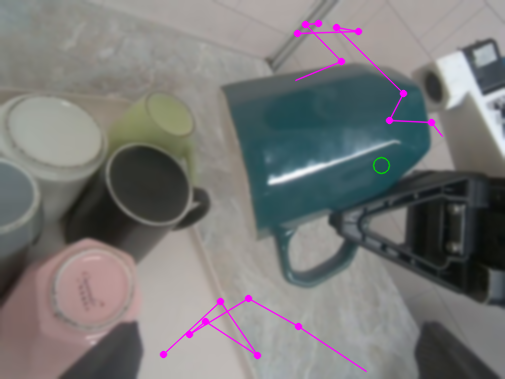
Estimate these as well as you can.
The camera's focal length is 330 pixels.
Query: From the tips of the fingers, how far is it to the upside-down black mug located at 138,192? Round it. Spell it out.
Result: twenty-two centimetres
